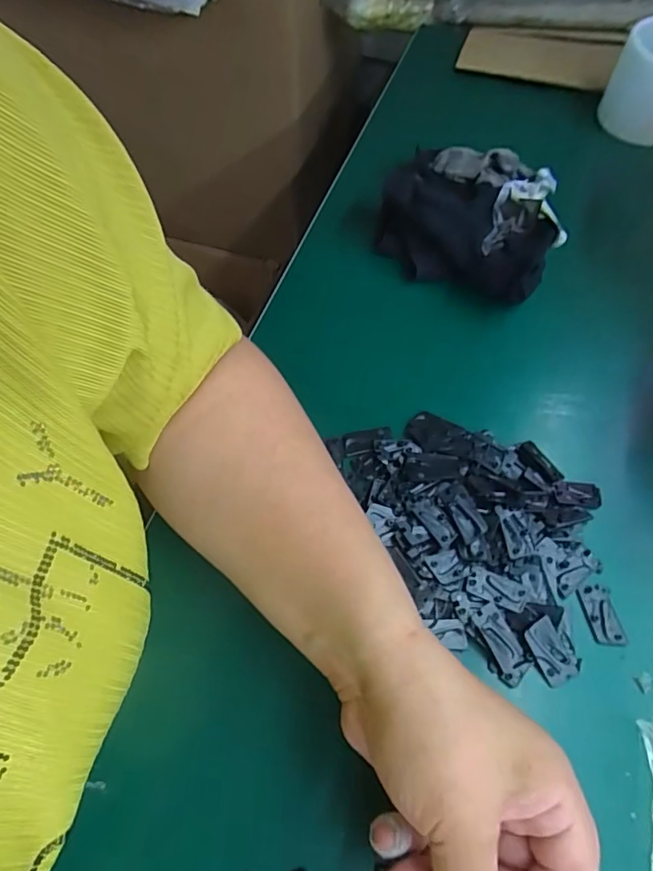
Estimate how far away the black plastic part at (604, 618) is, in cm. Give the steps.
Edges: (588, 584), (613, 646)
True size: about 3.8 cm
Apparent size = sqrt((613 - 588)^2 + (646 - 584)^2) = 67 px
Focal length: about 530 px
Depth = focal length * true size / apparent size = 530 * 3.8 / 67 = 30.1 cm
